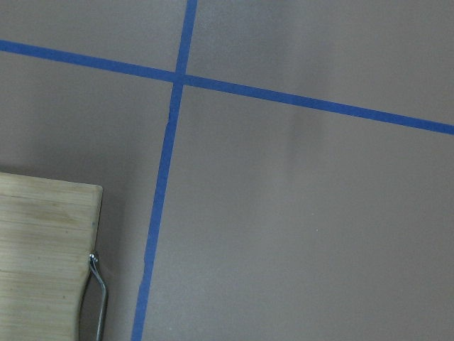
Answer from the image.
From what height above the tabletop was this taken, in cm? 33
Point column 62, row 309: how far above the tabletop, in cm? 2
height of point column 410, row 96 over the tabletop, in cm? 0
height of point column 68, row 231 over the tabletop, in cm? 2
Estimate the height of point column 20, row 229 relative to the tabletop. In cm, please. 2
